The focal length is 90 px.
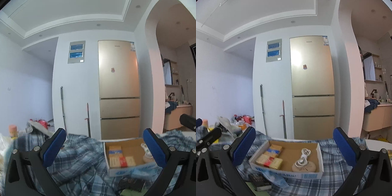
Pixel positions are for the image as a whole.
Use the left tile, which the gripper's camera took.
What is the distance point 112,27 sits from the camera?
157.9cm

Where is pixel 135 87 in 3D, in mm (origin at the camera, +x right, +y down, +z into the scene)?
(478, -135, 1123)

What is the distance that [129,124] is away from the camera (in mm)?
1120

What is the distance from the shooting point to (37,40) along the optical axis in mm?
1712

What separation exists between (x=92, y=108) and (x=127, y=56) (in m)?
1.049

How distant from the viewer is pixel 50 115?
11.333 ft

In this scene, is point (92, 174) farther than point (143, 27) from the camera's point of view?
No

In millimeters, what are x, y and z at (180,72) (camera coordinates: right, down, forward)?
(2026, -679, 1535)

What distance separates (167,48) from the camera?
158.0cm

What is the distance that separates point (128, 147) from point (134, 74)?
3.202 feet

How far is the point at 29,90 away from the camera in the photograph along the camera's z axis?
235.4 centimetres

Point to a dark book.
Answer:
[131,183]

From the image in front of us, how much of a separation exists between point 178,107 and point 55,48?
3338mm

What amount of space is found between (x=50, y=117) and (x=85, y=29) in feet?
11.005

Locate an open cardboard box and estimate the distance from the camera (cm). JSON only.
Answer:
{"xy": [129, 158], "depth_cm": 26.6}

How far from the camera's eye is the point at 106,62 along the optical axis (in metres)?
1.134

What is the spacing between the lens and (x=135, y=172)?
0.581ft

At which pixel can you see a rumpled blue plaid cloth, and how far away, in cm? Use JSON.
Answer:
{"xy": [80, 155], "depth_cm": 31.0}

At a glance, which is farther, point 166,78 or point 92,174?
point 166,78

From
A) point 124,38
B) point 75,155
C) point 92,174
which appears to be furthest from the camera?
point 124,38
